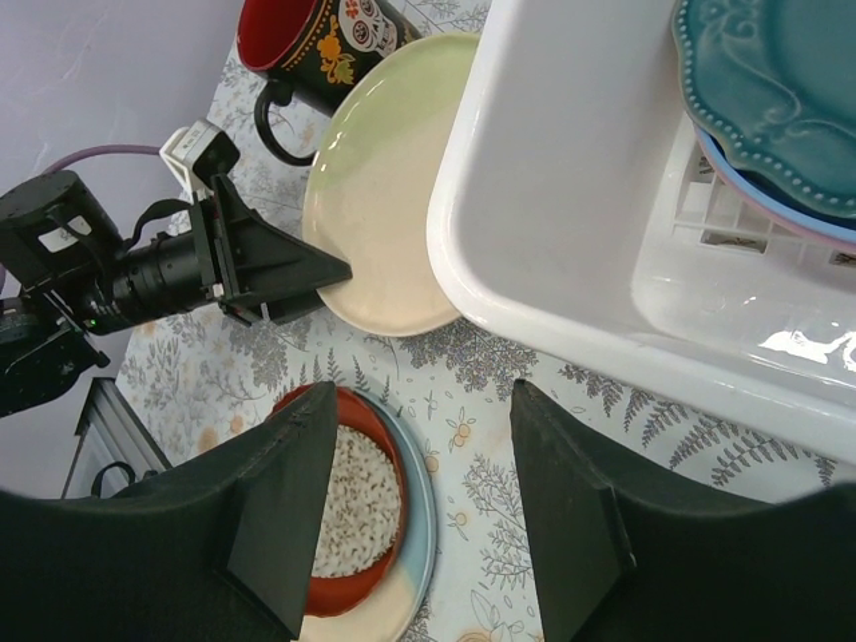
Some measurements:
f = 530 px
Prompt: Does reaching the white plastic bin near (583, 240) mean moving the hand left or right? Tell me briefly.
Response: I'd say right.

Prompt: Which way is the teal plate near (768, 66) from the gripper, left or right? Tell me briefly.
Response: For the teal plate near (768, 66), it's right.

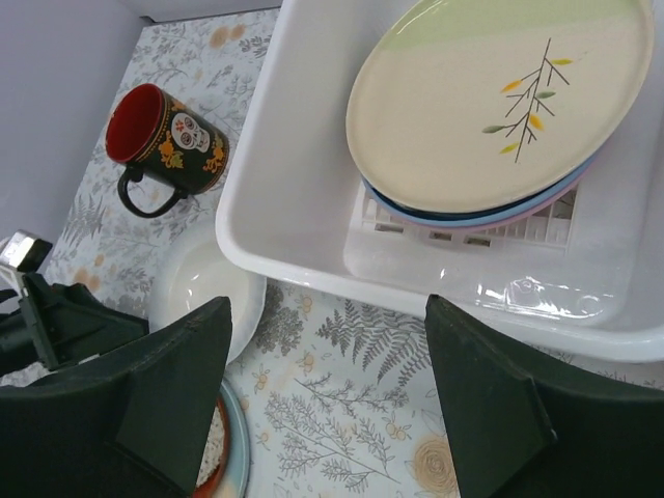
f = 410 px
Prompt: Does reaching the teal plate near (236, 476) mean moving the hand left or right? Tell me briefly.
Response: I'd say left.

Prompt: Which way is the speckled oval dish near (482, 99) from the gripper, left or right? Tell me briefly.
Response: For the speckled oval dish near (482, 99), it's right.

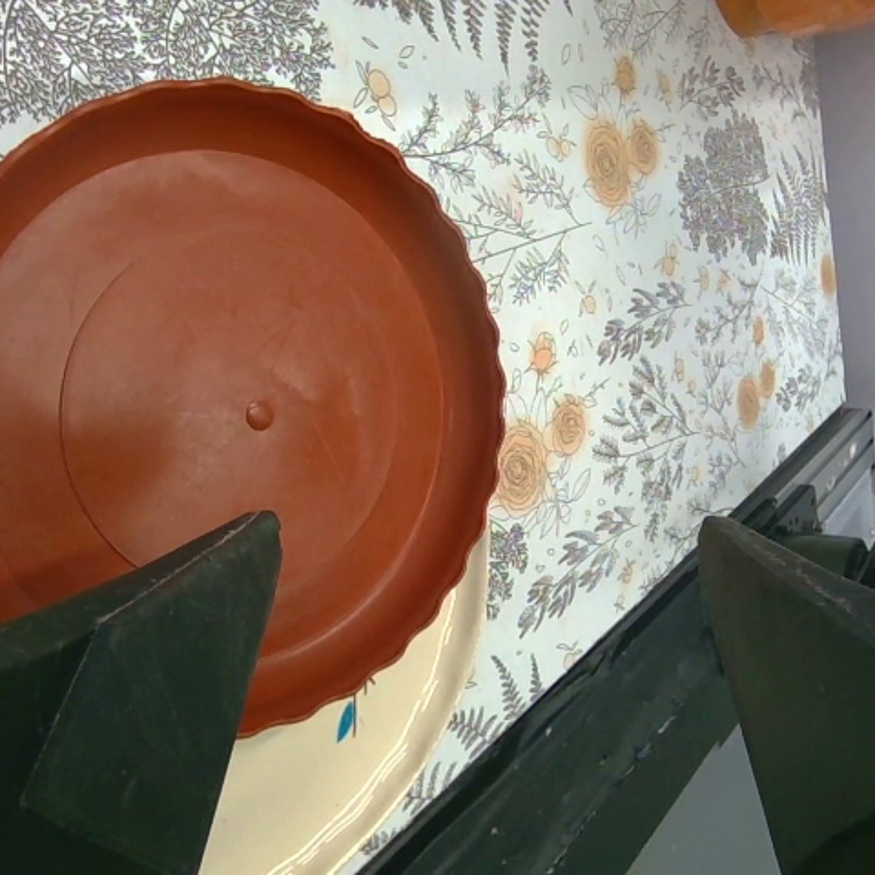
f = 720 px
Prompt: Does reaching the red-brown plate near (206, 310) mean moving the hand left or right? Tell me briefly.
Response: I'd say left.

